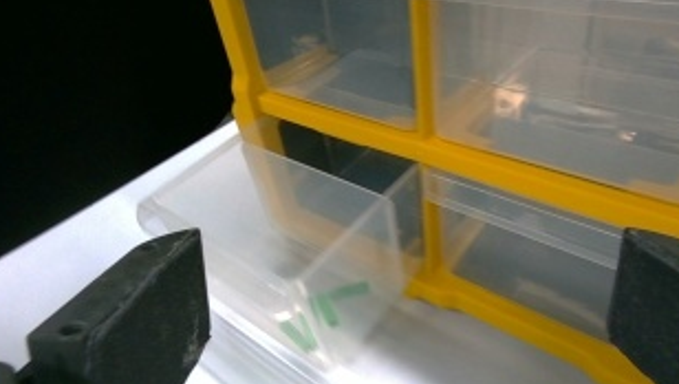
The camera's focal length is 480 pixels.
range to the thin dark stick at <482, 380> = not in view
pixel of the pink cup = not found
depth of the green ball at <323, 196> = not visible
